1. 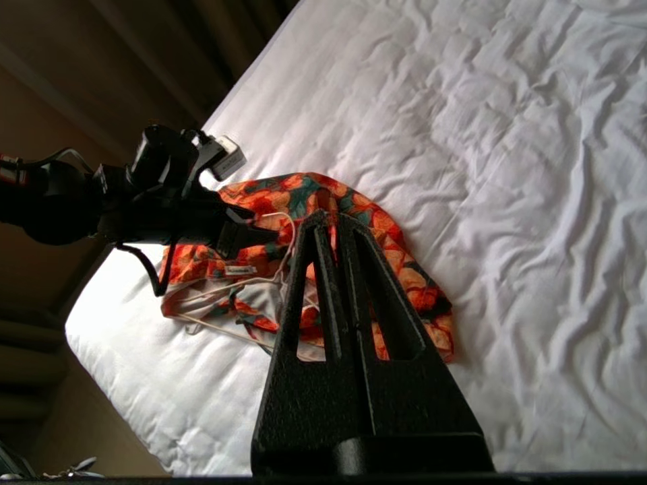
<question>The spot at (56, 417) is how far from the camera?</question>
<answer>152.2cm</answer>
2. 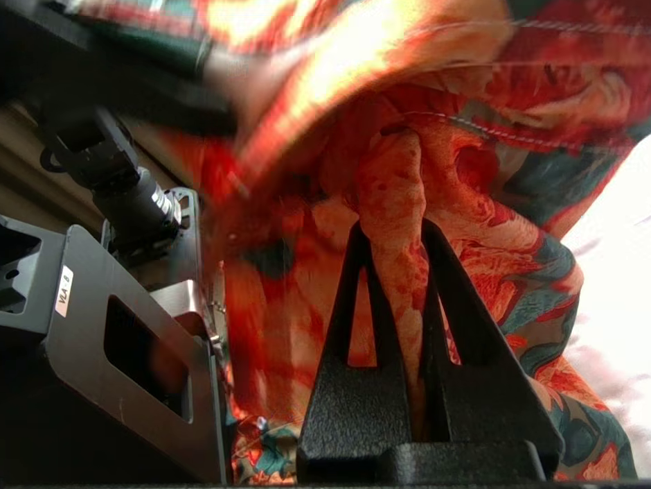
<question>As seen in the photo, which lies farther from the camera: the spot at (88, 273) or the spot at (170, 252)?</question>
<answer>the spot at (170, 252)</answer>
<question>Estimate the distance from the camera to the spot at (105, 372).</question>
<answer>32.8cm</answer>
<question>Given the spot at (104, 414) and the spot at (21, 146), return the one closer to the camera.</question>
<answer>the spot at (104, 414)</answer>
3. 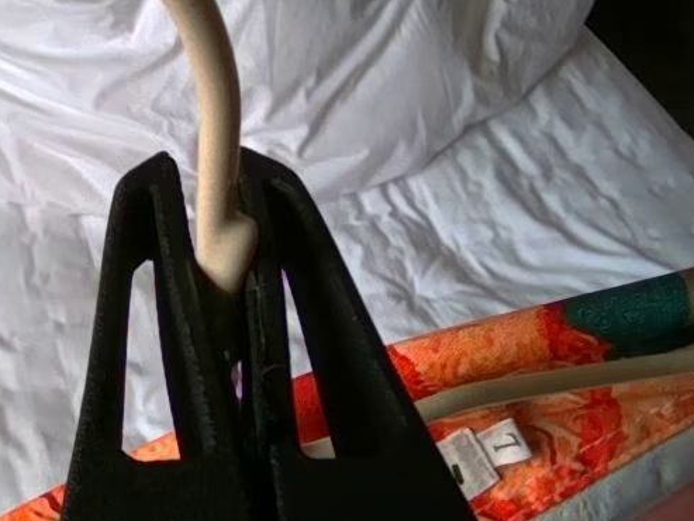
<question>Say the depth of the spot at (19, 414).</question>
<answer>86.1cm</answer>
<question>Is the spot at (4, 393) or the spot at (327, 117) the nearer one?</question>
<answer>the spot at (4, 393)</answer>
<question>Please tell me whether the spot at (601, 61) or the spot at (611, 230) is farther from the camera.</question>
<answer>the spot at (601, 61)</answer>
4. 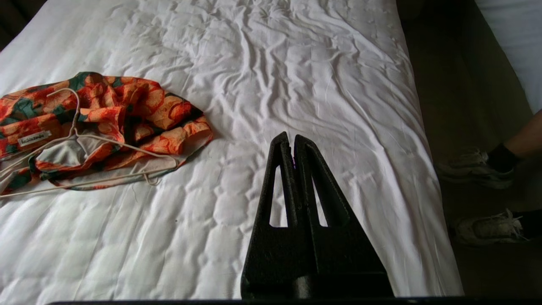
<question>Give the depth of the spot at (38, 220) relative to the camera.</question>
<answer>51.6cm</answer>
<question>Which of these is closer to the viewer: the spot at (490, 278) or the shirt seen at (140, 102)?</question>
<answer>the shirt seen at (140, 102)</answer>
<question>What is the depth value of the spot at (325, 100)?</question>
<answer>66.3cm</answer>
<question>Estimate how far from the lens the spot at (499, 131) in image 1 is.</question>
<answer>74.7cm</answer>
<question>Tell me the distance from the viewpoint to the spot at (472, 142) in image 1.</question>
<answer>75.5cm</answer>
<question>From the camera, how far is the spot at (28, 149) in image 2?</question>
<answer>144.7cm</answer>
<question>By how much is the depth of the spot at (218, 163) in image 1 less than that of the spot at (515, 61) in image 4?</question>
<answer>61.0cm</answer>
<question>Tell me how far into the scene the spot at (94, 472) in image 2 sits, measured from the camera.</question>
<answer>34.7cm</answer>
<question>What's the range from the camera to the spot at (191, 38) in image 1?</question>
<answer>170.3cm</answer>
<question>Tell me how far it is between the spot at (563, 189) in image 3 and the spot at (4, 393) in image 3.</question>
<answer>65.6cm</answer>
